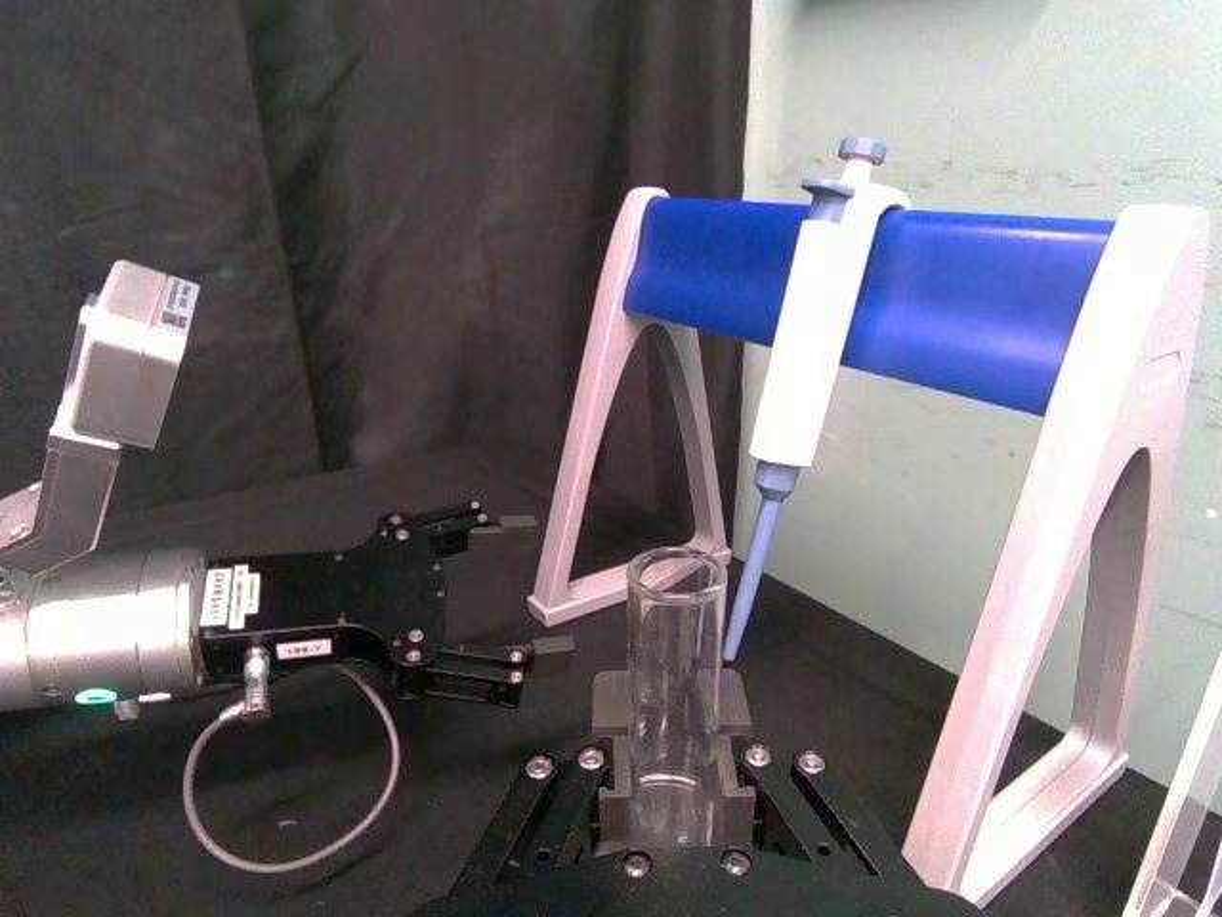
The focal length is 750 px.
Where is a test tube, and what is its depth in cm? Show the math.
Pixel: (676, 583)
Opposite edges: (632, 699), (718, 699)
Span in the image = 718 - 632 = 86 px
Physical span ~ 1.6 cm
Distance from the camera = focal length * physical span / span in the image = 750 * 1.6 / 86 = 14.0 cm
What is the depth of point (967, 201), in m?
0.670
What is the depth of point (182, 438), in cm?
65.1
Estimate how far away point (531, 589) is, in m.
0.540
